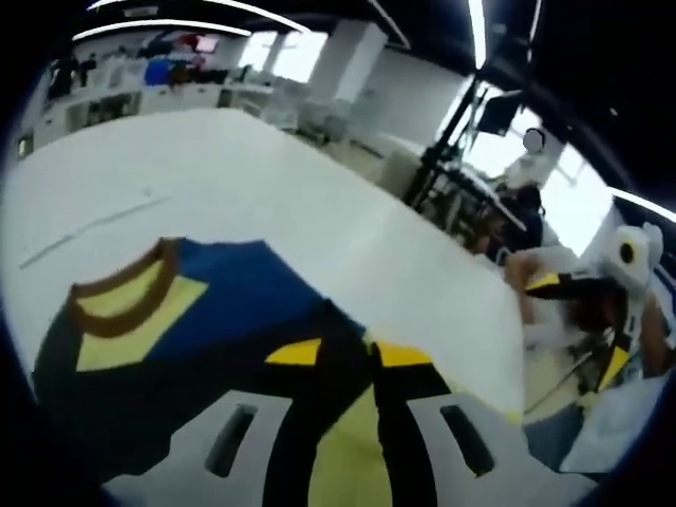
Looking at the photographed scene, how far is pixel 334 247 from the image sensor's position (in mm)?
296

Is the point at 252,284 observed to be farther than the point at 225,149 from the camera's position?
No

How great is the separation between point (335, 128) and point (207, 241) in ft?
10.45

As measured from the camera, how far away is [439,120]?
3.49 metres

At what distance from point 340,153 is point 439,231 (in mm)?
3351

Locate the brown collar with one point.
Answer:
(120, 295)

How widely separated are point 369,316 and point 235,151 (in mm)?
425

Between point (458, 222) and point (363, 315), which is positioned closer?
point (363, 315)

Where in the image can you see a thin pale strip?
(91, 224)

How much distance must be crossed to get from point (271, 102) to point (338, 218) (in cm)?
183.3

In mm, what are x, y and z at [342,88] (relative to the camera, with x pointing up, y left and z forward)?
(2740, 60, 3183)

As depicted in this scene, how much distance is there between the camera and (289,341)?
16.5 cm

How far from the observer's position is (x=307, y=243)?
28.1 cm

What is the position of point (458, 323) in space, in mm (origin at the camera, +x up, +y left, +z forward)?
(-107, -157, 272)

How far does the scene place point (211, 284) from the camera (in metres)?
0.17

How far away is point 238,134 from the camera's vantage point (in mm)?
500

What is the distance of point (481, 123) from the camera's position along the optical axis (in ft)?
4.01

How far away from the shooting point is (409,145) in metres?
2.08

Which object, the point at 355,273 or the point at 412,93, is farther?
the point at 412,93
